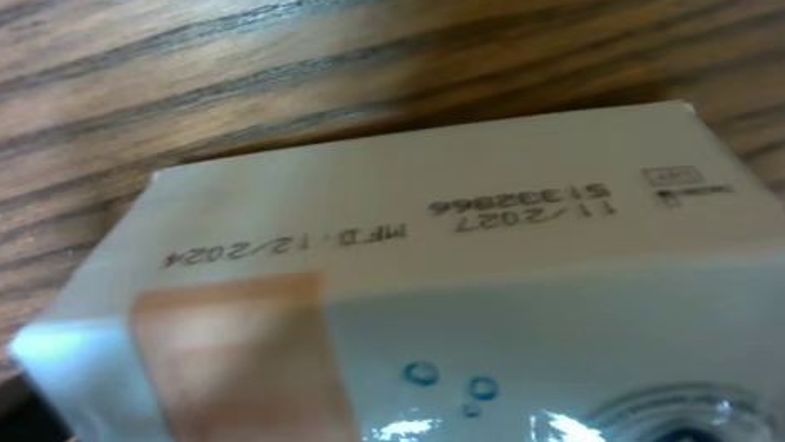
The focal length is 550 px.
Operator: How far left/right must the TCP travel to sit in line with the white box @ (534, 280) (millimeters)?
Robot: Roughly 11 millimeters right for the white box @ (534, 280).
